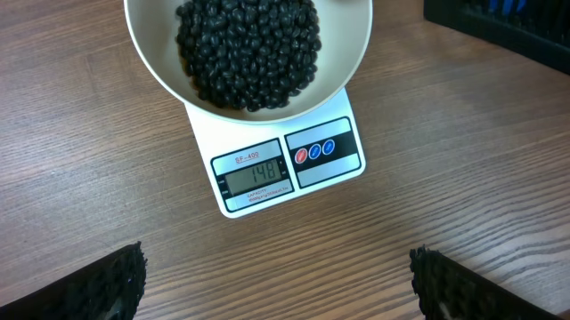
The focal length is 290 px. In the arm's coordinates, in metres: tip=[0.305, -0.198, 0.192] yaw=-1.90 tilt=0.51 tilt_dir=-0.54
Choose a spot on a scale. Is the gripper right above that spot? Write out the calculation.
Scale: at (266, 200)
Going straight down, the gripper lands at: (262, 202)
Offset right in the picture ≈ 0.004 m
Offset up in the picture ≈ 0.003 m
Picture right, in the arm's axes = (cos(yaw), sin(yaw)) = (cos(-1.90), sin(-1.90)) = (-0.323, -0.946)
Picture up, in the arm's axes = (-sin(yaw), cos(yaw)) = (0.946, -0.323)
Move = offset right × picture right + offset up × picture up = 0.004 × (-0.323, -0.946) + 0.003 × (0.946, -0.323) = (0.002, -0.005) m
Target = tip + move = (0.305, -0.198) + (0.002, -0.005) = (0.307, -0.203) m
Length of the move = √(0.002² + (-0.005)²) = 0.005 m
Lined up (within 0.02 m)? 0.005 < 0.02, so yes
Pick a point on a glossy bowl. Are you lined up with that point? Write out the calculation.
Glossy bowl: at (351, 53)
Going straight down, the gripper lands at: (262, 202)
Offset right in the picture ≈ 0.063 m
Offset up in the picture ≈ 0.120 m
Picture right, in the arm's axes = (cos(yaw), sin(yaw)) = (cos(-1.90), sin(-1.90)) = (-0.323, -0.946)
Picture up, in the arm's axes = (-sin(yaw), cos(yaw)) = (0.946, -0.323)
Move = offset right × picture right + offset up × picture up = 0.063 × (-0.323, -0.946) + 0.120 × (0.946, -0.323) = (0.093, -0.098) m
Target = tip + move = (0.305, -0.198) + (0.093, -0.098) = (0.398, -0.296) m
Length of the move = √(0.093² + (-0.098)²) = 0.135 m
Lined up (within 0.02 m)? 0.135 ≥ 0.02, so no
